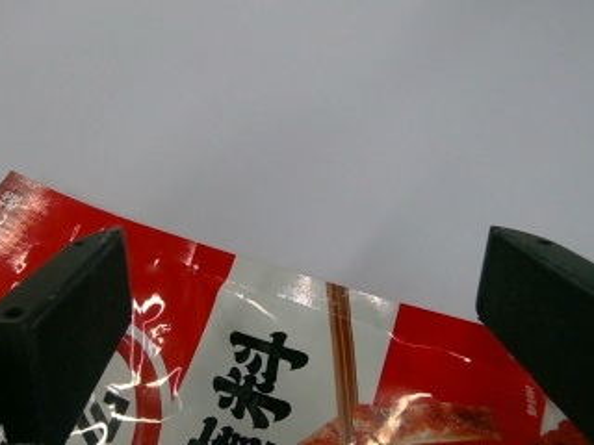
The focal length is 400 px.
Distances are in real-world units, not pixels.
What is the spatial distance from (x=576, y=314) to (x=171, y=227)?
13.2 centimetres

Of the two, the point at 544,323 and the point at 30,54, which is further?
the point at 30,54

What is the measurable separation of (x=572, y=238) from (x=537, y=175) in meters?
0.027

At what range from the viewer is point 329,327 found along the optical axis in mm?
125

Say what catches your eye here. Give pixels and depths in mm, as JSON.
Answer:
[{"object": "glossy red-and-white printed plastic pouch", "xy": [257, 369], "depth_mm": 121}]

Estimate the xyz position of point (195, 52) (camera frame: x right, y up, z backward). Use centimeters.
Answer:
(-5.5, 9.2, -21.4)

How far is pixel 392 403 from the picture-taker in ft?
0.358

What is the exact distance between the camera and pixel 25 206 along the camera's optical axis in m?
0.150

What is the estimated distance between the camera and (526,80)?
7.16 inches

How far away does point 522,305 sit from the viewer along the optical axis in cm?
8.5

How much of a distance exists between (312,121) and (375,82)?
36mm

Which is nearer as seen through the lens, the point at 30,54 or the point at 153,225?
the point at 153,225

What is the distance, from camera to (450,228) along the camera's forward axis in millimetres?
149

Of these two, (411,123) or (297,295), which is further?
(411,123)

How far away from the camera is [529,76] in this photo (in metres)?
0.183

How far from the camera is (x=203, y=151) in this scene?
7.03 inches

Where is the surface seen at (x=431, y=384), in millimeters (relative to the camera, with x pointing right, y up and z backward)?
(36, -44, -112)

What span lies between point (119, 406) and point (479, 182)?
0.488ft
